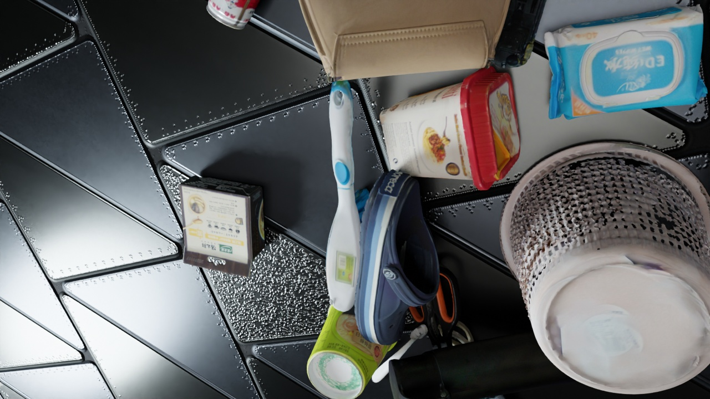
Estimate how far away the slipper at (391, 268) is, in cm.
60.4
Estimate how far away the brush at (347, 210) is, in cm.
62.5
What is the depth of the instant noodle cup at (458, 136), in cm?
55.8
